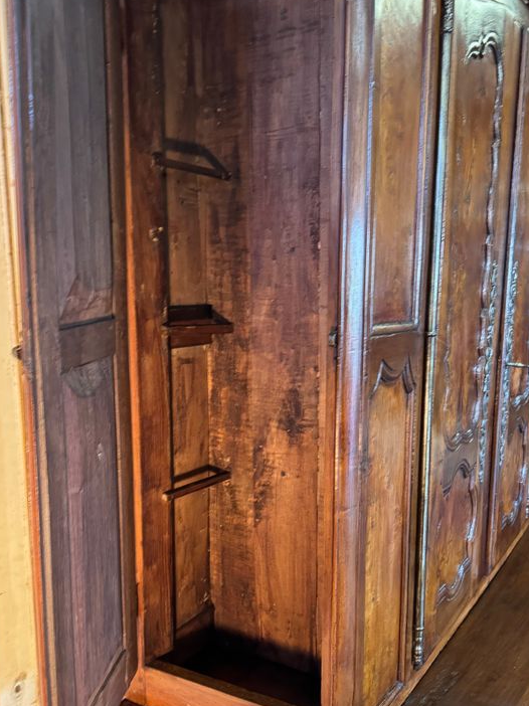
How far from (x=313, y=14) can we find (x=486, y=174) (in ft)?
1.60

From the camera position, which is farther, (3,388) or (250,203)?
(250,203)

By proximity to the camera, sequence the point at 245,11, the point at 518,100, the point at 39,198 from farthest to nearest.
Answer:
the point at 518,100 → the point at 245,11 → the point at 39,198

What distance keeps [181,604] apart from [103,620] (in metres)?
0.35

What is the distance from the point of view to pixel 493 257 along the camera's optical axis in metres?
1.57

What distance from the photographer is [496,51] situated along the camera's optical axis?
4.78ft

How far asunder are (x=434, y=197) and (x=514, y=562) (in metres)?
1.27

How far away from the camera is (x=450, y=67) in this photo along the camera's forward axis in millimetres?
1218

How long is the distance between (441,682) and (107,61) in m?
1.30

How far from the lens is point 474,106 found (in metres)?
1.36

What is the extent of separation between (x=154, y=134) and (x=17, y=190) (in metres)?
0.47

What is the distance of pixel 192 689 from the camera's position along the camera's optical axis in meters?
1.22

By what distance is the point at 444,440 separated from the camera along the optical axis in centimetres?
136

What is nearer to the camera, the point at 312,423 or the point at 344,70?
the point at 344,70

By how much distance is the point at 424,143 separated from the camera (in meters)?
1.16

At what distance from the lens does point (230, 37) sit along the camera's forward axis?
4.37 ft

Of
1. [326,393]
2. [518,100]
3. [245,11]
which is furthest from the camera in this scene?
[518,100]

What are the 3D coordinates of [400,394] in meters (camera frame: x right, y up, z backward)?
(0.23, -0.07, -1.16)

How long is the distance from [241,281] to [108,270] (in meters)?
0.35

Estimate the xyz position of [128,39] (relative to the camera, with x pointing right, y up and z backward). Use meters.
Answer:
(-0.22, 0.51, -1.16)

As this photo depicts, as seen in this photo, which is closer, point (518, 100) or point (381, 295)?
point (381, 295)

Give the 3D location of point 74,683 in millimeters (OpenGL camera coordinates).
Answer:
(-269, -468, -964)

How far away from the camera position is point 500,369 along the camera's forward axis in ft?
5.61
